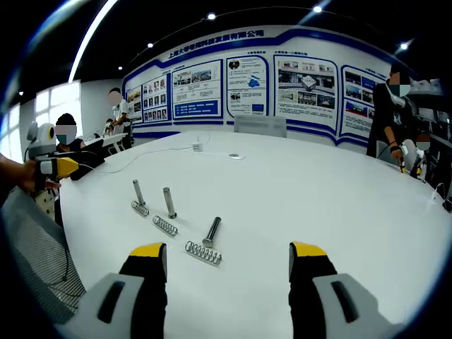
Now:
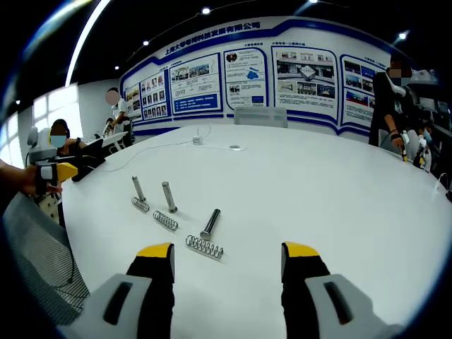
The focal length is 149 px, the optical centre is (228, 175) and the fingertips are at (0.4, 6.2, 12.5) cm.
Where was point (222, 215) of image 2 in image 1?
[223, 223]
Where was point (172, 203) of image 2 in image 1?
[172, 208]
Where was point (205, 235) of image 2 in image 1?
[208, 242]
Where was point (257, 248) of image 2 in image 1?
[255, 256]
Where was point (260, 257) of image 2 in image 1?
[259, 264]
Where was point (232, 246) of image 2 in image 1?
[232, 253]
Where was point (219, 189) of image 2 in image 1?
[219, 197]
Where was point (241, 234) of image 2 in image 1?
[240, 242]
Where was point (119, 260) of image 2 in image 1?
[116, 262]
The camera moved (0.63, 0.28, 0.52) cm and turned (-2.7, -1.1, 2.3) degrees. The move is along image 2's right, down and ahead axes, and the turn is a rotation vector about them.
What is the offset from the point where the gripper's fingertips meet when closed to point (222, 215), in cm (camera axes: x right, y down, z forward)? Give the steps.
Match in image 1: (223, 223)
Lens distortion: small
Corrected for the turn = (223, 223) rotated by (2.7, 1.1, -2.3) degrees = (228, 215)
Parallax in x = 228 - 222 = 6 px, too small to triangulate
Estimated depth ~ 23.8 cm
Right of the camera ~ -1.0 cm
Down from the camera ~ 6.6 cm
Offset = (right, down, depth) - fingertips = (-1.0, 6.6, 23.8) - (0.4, 6.2, 12.5) = (-1.4, 0.4, 11.3) cm
Would the fingertips close on that exact spot? no
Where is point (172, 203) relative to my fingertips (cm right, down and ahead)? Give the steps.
Match in image 1: (172, 208)
Lens distortion: small
Corrected for the turn = (172, 208) rotated by (2.7, 1.1, -2.3) degrees = (177, 203)
Parallax in x = 177 - 172 = 5 px, too small to triangulate
Estimated depth ~ 24.3 cm
Right of the camera ~ -9.7 cm
Down from the camera ~ 4.9 cm
Offset = (right, down, depth) - fingertips = (-9.7, 4.9, 24.3) - (0.4, 6.2, 12.5) = (-10.1, -1.3, 11.8) cm
Would the fingertips close on that exact spot? no
